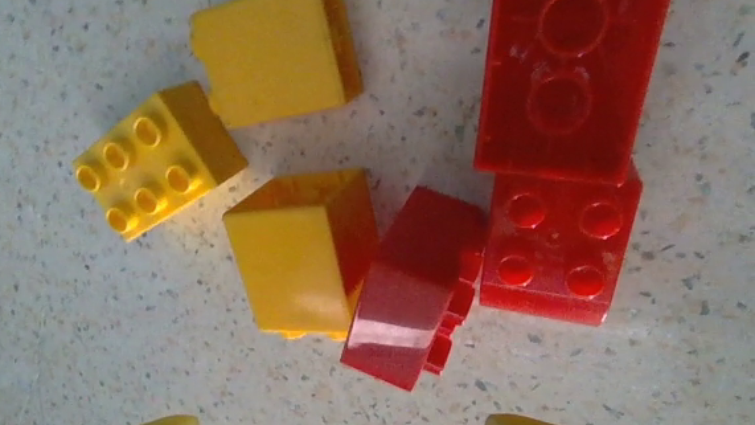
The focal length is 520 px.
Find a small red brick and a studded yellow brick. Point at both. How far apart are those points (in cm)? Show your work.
Small red brick: pixel (559, 249), depth: about 12.1 cm
Studded yellow brick: pixel (158, 159), depth: about 15.6 cm
Gap in the image plane: about 11.0 cm
Depth gap = 15.6 - 12.1 = 3.5 cm
Straight-line distance = sqrt(gap in the image plane^2 + depth gap^2) = sqrt(11.0^2 + 3.5^2) = 11.5 cm
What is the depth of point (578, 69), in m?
0.103
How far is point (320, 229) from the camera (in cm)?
13.1
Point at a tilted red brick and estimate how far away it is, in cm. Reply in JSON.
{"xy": [409, 289], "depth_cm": 11.2}
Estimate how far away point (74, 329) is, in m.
0.244
